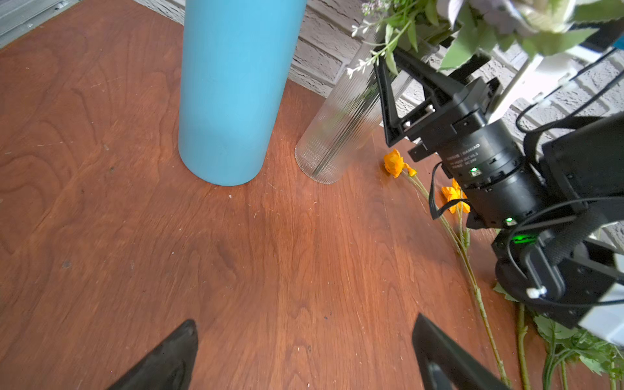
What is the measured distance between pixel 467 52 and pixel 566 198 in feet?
0.563

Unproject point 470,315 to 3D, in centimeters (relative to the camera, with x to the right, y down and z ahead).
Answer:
(25.6, 16.7, 34.2)

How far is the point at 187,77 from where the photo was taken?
0.184 m

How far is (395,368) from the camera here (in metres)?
0.249

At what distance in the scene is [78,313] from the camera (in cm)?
16.6

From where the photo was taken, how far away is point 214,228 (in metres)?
0.239

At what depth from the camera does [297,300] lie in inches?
9.40

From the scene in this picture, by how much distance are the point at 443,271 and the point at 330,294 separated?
224mm

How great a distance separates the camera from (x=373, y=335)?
0.841 feet

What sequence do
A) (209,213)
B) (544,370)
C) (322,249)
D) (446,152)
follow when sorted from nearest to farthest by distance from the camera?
1. (446,152)
2. (209,213)
3. (322,249)
4. (544,370)

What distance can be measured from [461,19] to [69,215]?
331 millimetres

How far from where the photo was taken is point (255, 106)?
0.645 ft

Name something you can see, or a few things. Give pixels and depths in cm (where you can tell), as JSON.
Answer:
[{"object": "tall blue vase", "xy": [233, 90], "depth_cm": 17.9}, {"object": "clear ribbed vase", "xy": [338, 135]}]

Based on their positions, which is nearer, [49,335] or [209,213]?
[49,335]

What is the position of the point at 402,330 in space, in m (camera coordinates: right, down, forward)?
(0.121, 0.153, 0.277)

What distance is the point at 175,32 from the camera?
0.366 meters

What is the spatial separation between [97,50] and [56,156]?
0.168 m

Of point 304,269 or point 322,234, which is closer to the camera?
point 304,269
